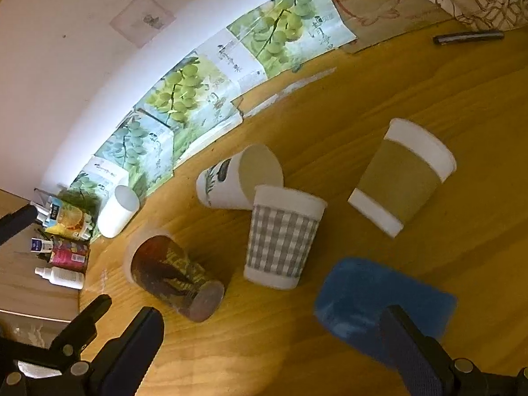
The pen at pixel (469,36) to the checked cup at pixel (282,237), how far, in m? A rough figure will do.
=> About 0.36 metres
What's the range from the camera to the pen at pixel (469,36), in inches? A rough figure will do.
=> About 9 inches
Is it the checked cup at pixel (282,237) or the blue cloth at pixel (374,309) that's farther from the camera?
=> The checked cup
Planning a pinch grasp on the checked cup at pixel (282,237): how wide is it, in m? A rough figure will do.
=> About 0.06 metres
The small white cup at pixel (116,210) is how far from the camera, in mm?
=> About 432 millimetres
